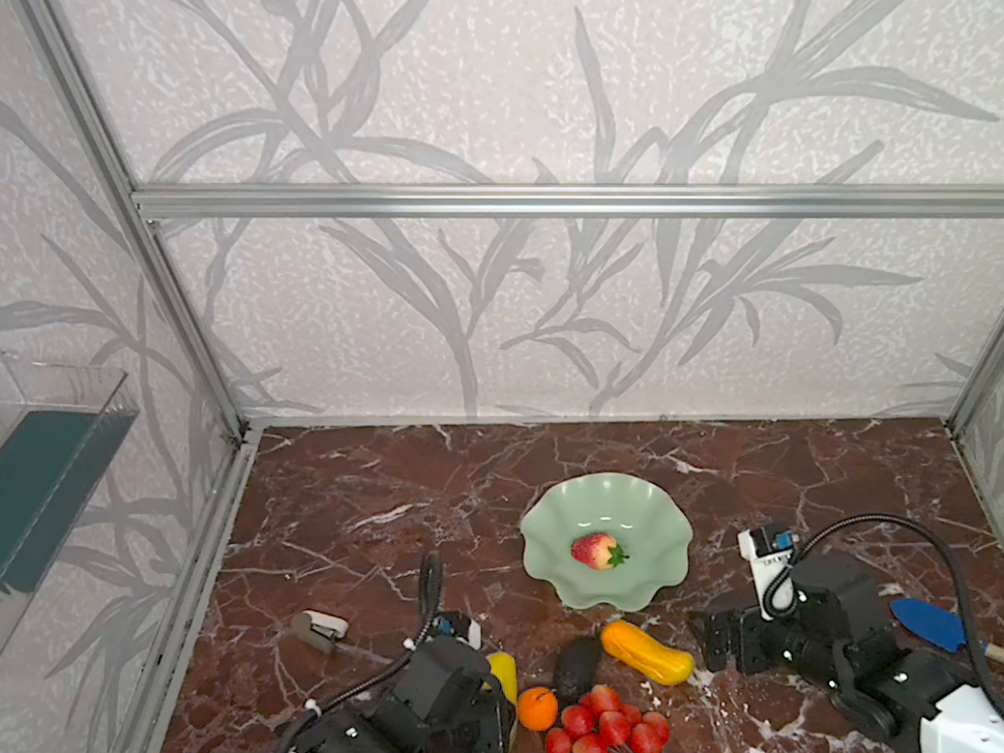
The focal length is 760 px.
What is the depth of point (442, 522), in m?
1.115
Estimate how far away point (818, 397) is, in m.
1.259
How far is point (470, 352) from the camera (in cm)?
117.6
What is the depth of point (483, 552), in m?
1.083
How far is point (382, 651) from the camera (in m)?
0.978
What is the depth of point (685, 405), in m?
1.268
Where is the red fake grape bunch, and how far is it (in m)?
(595, 740), 0.839 m
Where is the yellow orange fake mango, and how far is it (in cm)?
(670, 667), 92.4 cm
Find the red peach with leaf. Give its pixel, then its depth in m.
(600, 552), 1.029 m
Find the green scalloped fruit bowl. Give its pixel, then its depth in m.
(644, 520), 1.083 m
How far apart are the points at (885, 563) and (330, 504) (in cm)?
80.7
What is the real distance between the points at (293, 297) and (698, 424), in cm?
65.0
